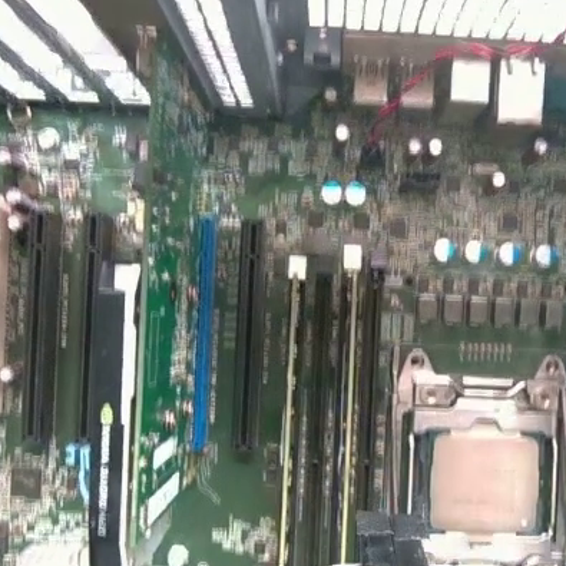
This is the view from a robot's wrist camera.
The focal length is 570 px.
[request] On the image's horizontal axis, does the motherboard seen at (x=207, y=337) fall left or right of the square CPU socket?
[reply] left
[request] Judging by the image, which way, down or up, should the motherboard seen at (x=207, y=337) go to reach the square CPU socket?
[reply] down
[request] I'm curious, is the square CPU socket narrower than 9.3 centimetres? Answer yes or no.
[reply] yes
